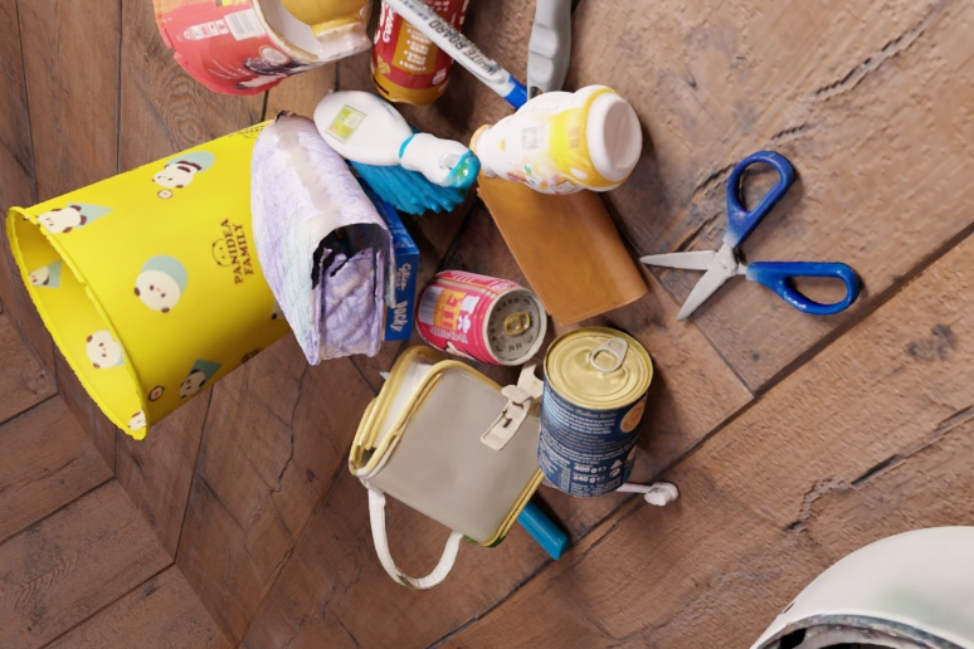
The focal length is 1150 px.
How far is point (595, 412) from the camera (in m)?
0.80
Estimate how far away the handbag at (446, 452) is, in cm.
93.7
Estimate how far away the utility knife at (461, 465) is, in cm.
106.1
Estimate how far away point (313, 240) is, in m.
0.87
